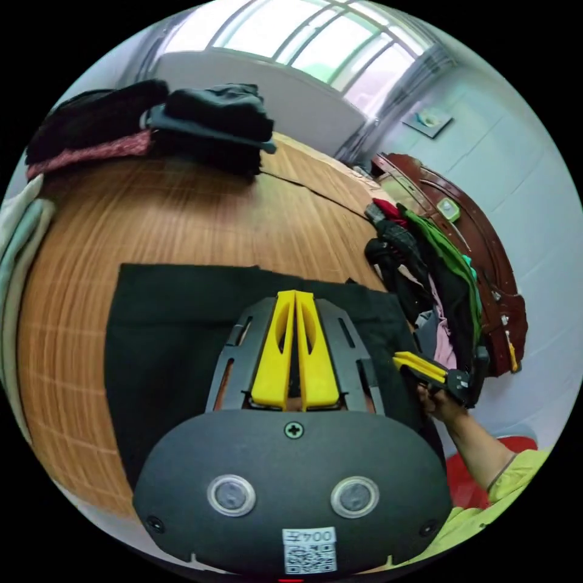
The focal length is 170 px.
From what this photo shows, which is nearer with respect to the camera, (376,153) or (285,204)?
(285,204)

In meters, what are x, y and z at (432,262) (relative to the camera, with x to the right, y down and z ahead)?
(0.604, -0.150, 0.589)

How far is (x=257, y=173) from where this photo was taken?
1.419 ft

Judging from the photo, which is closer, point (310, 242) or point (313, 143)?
point (310, 242)

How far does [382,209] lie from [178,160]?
94.9 centimetres

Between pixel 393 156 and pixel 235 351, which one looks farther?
pixel 393 156

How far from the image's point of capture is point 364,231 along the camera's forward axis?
0.640 m

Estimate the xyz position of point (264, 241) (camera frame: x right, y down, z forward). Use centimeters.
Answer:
(-5.8, -11.1, 33.1)

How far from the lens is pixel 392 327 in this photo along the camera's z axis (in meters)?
0.378

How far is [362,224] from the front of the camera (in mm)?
675

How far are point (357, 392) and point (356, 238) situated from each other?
593 mm

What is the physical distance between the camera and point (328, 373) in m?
0.069

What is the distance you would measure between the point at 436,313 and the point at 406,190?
146.6 centimetres

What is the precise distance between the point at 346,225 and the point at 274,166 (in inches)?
14.16

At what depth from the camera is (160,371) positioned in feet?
0.442

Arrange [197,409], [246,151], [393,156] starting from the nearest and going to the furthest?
[197,409] → [246,151] → [393,156]

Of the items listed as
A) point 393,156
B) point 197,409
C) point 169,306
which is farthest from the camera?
point 393,156

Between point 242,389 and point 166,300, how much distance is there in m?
0.173

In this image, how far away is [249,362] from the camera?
73 millimetres

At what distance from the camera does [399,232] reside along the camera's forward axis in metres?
0.625

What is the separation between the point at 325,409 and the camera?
6.0 centimetres

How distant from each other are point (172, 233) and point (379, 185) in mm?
1983

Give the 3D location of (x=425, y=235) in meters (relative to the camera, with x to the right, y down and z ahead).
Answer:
(0.591, -0.274, 0.604)
